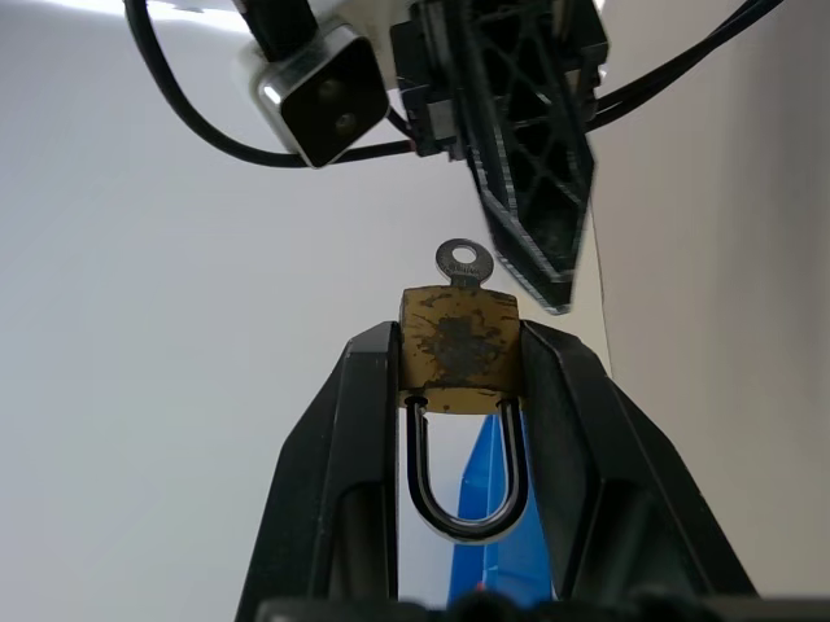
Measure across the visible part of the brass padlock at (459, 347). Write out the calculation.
Real size ~ 3.6 cm
Edge pixels: (458, 240), (461, 413)
Size in pixels = sqrt((461 - 458)**2 + (413 - 240)**2) = 173 px
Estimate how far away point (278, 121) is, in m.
0.156
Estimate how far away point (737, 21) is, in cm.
19.1
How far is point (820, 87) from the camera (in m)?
0.189
